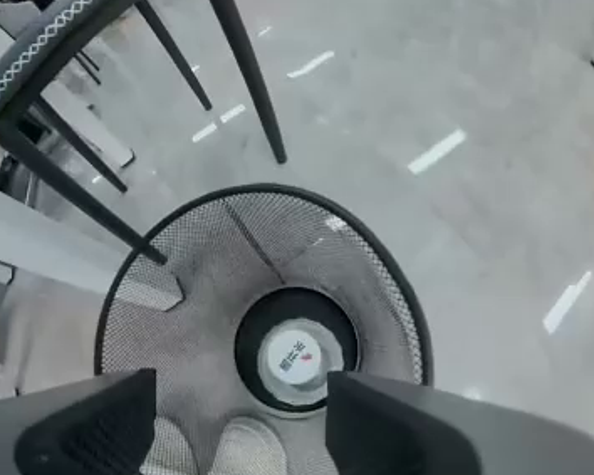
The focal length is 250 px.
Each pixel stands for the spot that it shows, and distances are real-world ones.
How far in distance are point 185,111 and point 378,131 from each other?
1.845ft

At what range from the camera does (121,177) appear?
2.108 ft

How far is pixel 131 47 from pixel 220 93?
3.875ft

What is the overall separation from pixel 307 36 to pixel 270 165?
53.7 centimetres

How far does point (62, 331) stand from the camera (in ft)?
1.586

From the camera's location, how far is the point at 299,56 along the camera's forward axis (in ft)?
2.216

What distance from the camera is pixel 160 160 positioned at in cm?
62.7

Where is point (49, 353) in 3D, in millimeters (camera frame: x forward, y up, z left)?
(460, -336, 688)

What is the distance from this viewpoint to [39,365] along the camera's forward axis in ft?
1.471

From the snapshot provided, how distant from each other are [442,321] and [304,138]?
43.3cm

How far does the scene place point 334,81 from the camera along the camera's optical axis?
0.602 metres

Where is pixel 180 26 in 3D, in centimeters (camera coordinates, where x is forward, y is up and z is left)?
(107.6, 119.2, 57.1)

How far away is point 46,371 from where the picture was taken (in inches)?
17.28

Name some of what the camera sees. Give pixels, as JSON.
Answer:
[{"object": "bin", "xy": [193, 266]}]

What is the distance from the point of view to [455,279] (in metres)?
0.387

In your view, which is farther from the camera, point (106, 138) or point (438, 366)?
point (106, 138)

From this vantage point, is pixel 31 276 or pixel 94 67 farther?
pixel 94 67

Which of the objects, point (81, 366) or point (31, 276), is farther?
point (31, 276)
